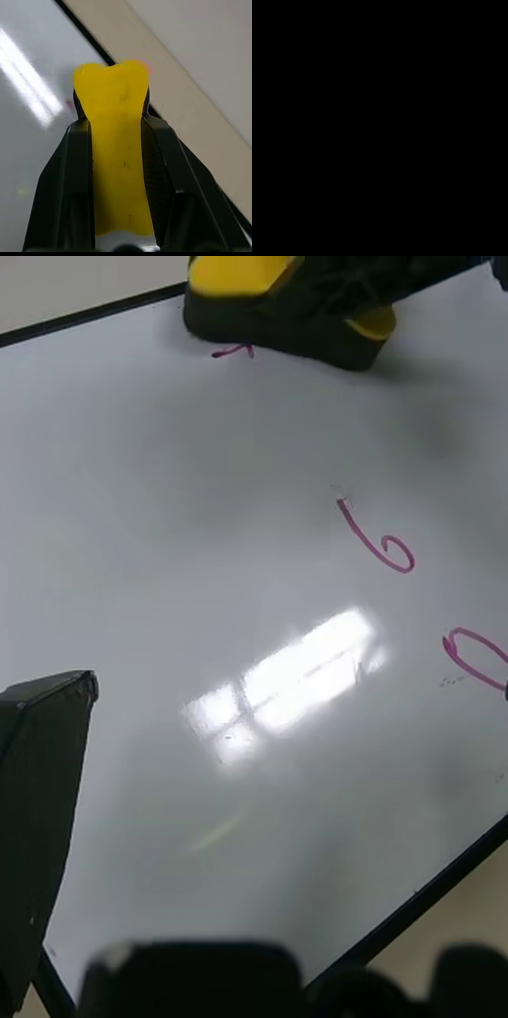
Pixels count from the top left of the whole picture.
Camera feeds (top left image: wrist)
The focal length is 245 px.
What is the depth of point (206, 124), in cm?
12.3
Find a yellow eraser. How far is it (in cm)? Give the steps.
Position in the image: (114, 140)
Opposite edges: (110, 66), (123, 231)
Size in pixels = √((123 - 110)² + (231 - 66)²) = 166 px
True size ≈ 6.3 cm
Depth = focal length × true size / size in pixels = 245 × 6.3 / 166 = 9.3 cm
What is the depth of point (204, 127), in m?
0.122
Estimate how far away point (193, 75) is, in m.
0.133
